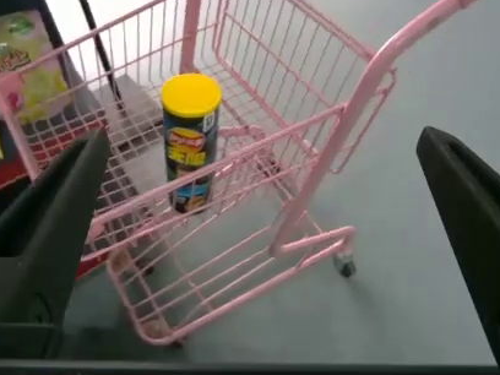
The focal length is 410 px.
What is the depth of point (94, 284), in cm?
108.3
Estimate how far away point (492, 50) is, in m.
1.71
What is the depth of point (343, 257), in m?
1.10
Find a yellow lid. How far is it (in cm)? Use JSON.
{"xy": [191, 88], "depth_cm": 46.2}
